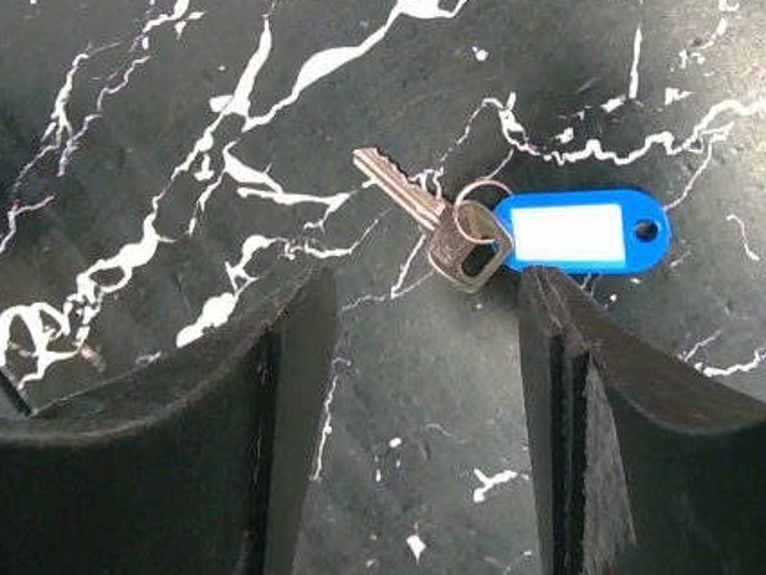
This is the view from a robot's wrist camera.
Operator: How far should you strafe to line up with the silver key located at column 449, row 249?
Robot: 0.2in right.
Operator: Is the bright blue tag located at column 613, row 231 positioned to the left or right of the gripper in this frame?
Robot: Right.
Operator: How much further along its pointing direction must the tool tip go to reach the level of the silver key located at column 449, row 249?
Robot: Approximately 1.4in.
